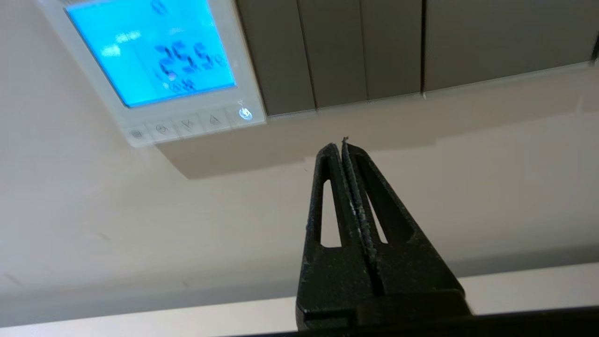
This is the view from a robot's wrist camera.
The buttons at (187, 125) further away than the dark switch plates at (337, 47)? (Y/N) Y
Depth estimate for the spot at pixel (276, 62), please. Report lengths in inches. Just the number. 5.8
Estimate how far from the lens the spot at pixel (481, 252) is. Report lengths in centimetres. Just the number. 26.7
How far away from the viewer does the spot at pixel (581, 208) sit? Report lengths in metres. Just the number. 0.238
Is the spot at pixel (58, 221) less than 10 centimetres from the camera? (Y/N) N
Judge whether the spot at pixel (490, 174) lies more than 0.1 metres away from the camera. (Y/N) Y
